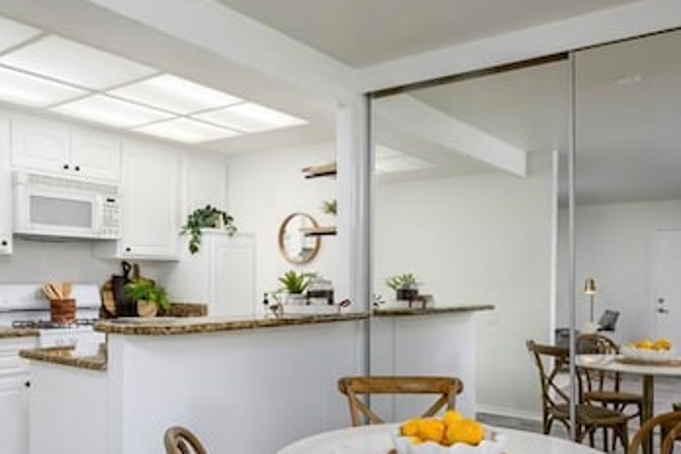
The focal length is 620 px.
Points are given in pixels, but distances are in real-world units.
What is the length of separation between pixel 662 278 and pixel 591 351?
1.57 feet

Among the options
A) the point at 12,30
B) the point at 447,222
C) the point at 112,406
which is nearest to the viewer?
the point at 112,406

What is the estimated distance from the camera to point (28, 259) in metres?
4.39

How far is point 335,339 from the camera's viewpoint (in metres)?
3.25

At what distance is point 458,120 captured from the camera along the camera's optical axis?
3495 mm

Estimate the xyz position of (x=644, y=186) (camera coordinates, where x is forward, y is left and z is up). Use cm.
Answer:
(316, -155, 20)

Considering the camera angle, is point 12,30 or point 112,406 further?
point 12,30

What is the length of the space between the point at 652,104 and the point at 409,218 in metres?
1.41

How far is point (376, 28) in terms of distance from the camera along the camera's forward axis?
120 inches

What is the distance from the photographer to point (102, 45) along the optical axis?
271cm

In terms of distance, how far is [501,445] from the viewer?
1.61 meters

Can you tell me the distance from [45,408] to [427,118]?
244 cm

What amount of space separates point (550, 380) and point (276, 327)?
4.49 ft

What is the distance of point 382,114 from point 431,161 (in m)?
0.40

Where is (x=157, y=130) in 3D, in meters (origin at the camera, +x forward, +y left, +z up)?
(4.69, 1.37, 0.72)

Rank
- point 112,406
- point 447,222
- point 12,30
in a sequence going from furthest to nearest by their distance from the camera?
1. point 447,222
2. point 12,30
3. point 112,406

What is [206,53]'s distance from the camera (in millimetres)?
2749

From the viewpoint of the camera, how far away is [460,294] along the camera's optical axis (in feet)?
11.0

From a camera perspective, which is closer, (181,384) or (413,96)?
(181,384)

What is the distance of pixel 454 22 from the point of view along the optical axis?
9.76ft

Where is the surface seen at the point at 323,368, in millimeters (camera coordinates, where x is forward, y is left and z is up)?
(3169, 86, -743)

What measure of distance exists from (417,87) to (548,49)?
0.74 metres

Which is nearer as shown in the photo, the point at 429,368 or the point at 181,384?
the point at 181,384
